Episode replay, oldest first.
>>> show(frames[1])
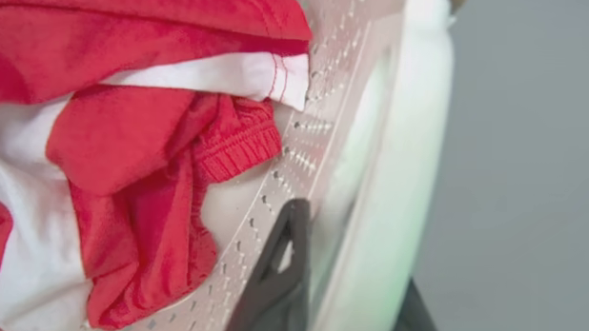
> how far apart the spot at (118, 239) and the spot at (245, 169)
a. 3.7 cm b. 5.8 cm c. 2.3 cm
b.
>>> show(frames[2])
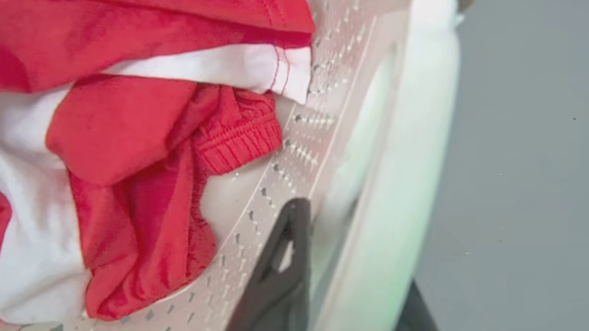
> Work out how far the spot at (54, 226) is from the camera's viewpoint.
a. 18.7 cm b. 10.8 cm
a.
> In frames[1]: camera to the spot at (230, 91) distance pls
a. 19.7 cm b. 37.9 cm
a.
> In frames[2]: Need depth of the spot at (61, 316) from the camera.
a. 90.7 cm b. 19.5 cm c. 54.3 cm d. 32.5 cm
b.
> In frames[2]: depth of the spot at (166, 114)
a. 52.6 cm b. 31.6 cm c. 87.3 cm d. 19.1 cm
d.
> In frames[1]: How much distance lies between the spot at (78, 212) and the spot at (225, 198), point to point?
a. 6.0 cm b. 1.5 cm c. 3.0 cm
a.
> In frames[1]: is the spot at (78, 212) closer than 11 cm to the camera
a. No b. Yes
a.
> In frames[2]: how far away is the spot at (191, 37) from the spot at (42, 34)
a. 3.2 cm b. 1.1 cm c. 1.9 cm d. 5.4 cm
d.
